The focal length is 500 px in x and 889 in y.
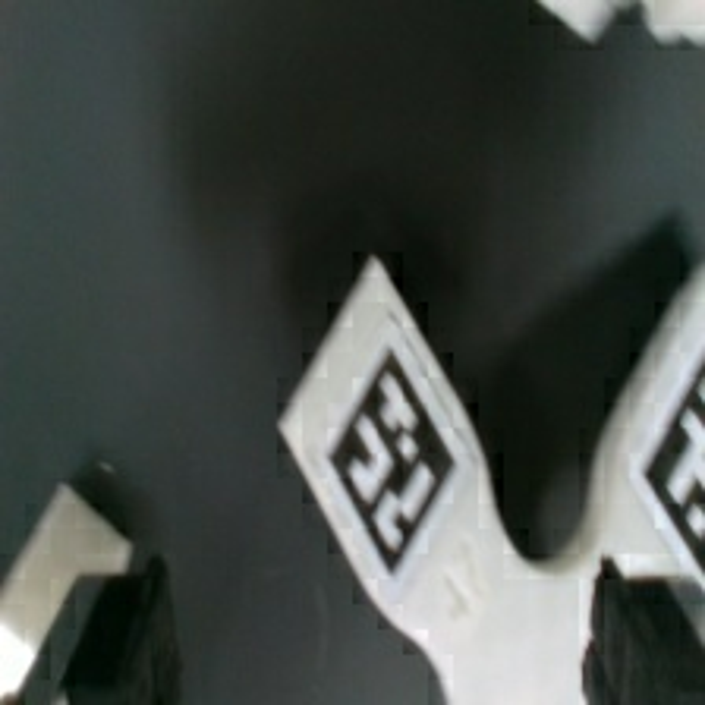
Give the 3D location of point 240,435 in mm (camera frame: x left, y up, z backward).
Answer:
(32, -14, -135)

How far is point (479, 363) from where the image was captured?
0.12m

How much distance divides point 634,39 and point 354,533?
0.08 metres

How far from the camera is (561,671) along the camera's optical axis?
0.331ft

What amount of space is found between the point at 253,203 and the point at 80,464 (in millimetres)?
70

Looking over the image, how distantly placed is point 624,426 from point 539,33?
0.05 metres

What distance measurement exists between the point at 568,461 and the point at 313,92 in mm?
81

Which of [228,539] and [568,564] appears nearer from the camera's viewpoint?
[568,564]

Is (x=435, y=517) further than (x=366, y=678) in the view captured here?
No

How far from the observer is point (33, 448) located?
142 mm

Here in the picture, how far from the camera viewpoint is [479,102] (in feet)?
0.35

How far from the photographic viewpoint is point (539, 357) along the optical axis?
121mm

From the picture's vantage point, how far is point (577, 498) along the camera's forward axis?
0.13 m

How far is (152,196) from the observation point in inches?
4.74

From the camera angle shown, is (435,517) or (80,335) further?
(80,335)

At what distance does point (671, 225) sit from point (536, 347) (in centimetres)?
3.2

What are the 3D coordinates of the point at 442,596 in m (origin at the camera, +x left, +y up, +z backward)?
(-0.018, -0.029, -0.104)

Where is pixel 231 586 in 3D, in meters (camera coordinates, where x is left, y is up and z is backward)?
(0.037, -0.040, -0.148)

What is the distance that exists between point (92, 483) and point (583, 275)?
0.14 meters

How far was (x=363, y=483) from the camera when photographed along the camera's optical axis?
10.7 cm

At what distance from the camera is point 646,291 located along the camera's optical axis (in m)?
0.12
